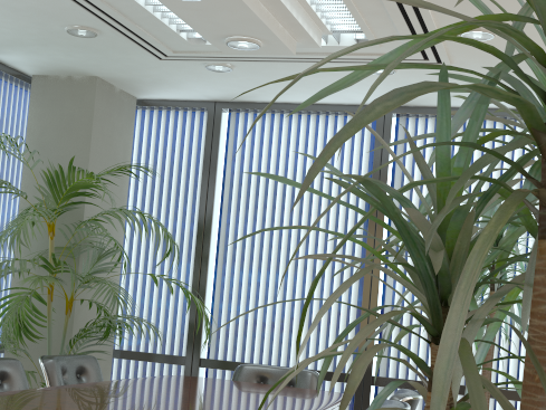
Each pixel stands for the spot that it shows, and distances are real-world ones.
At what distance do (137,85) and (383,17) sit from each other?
3092 mm

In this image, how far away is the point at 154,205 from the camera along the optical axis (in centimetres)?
892

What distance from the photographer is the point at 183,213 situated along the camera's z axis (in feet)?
29.1

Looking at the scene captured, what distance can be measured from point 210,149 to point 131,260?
1269 millimetres

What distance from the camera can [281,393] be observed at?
6.12 meters

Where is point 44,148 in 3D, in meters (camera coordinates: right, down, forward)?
(-1.90, -0.47, 8.21)

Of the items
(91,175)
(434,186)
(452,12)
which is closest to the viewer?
(452,12)

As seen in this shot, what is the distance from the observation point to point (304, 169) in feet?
28.2

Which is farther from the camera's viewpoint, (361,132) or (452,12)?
(361,132)

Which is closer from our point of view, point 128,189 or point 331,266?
point 331,266

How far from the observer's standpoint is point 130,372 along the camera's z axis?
8803 millimetres

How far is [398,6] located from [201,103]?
11.4 feet

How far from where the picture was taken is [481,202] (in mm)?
1251

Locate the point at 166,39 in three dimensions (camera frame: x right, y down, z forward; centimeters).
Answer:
(-73, -113, 680)

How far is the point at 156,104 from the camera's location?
29.2 feet

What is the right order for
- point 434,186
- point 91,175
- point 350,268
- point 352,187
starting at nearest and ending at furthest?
point 352,187, point 434,186, point 91,175, point 350,268

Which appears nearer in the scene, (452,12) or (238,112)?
(452,12)

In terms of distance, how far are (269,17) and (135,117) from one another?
3713 mm

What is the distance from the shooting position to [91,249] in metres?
8.18

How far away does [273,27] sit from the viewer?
570 centimetres

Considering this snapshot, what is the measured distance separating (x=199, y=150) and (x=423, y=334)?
8.51 feet

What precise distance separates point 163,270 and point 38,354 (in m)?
1.41

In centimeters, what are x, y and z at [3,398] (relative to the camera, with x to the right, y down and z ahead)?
(-128, 92, 466)
